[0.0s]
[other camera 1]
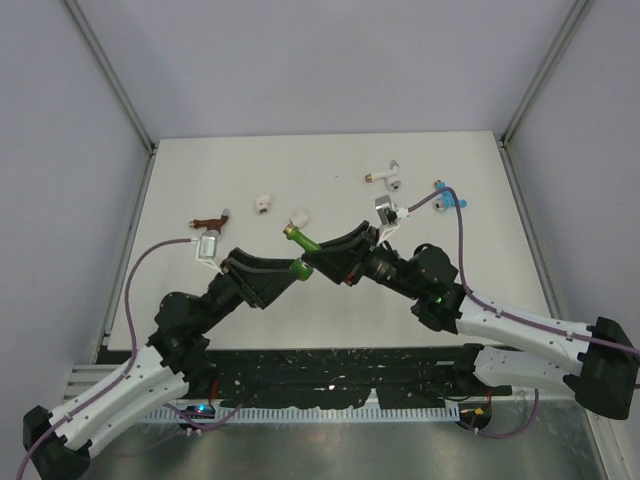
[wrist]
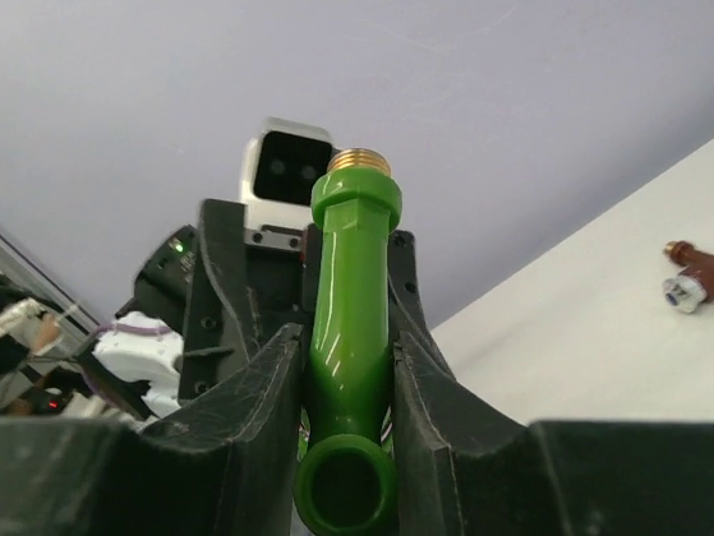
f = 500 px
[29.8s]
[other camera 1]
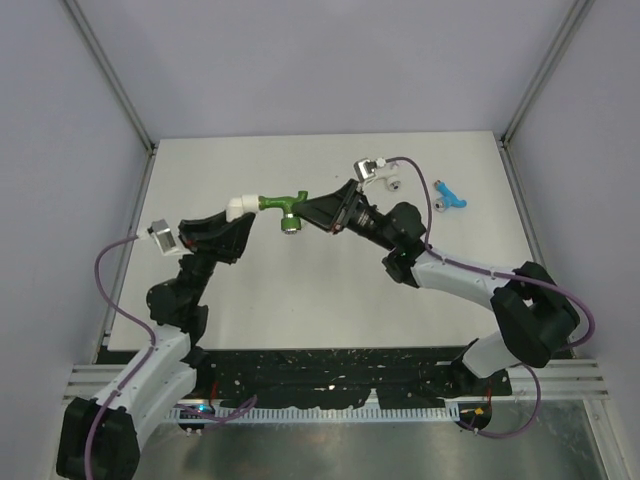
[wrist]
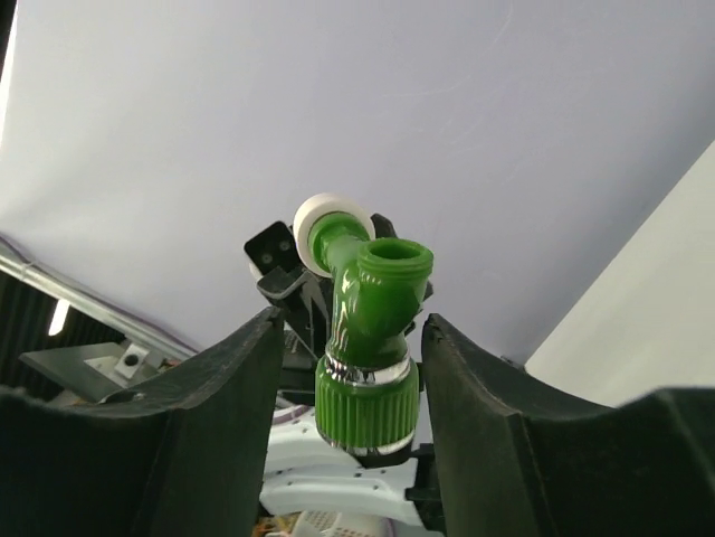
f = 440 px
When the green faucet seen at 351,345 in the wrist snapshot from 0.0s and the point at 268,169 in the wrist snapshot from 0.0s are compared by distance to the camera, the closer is the green faucet seen at 351,345 in the wrist snapshot from 0.0s.
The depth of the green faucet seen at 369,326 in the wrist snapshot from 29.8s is 15.5 centimeters.
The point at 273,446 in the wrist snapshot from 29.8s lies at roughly 45.4 centimeters from the camera.
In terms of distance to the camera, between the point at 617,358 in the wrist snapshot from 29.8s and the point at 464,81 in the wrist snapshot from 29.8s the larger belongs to the point at 464,81 in the wrist snapshot from 29.8s.
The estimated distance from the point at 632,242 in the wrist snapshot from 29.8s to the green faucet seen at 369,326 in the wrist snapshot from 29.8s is 55.9 centimeters.
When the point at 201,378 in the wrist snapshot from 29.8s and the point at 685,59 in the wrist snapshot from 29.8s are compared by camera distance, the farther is the point at 685,59 in the wrist snapshot from 29.8s.
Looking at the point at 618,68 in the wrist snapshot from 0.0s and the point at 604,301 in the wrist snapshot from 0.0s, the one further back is the point at 618,68 in the wrist snapshot from 0.0s.
